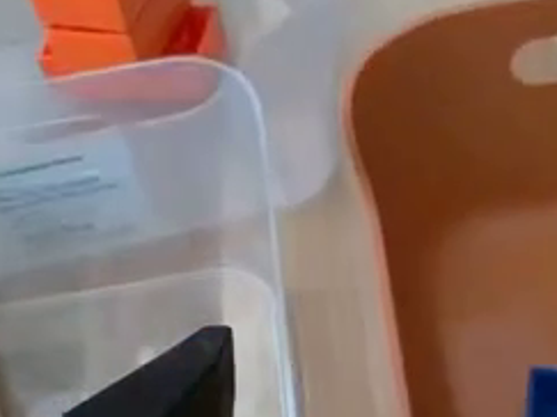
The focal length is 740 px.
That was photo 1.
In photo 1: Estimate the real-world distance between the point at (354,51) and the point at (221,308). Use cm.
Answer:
12.6 cm
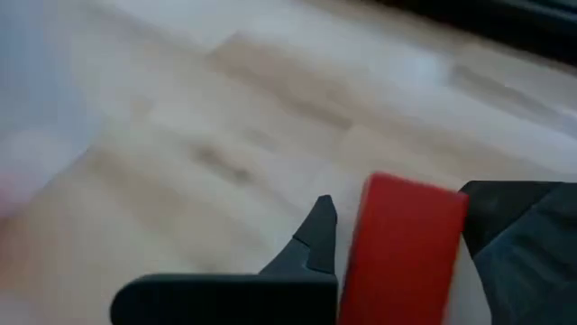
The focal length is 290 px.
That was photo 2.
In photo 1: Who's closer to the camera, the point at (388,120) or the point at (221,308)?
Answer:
the point at (388,120)
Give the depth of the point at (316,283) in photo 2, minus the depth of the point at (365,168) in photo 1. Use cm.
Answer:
-14.7 cm
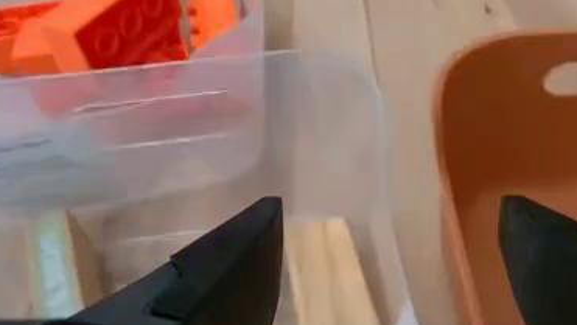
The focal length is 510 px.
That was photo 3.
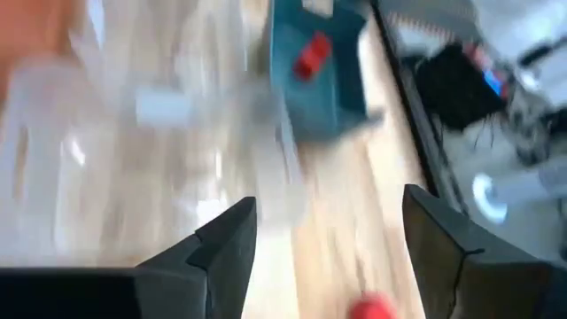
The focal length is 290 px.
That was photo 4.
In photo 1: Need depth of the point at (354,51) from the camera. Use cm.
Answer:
30.3 cm
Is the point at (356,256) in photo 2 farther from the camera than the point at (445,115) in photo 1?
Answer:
no
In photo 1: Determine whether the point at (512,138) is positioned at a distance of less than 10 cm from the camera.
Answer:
no
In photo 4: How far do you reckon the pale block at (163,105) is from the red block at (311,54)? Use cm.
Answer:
22.1 cm
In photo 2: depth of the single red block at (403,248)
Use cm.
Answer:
9.3 cm
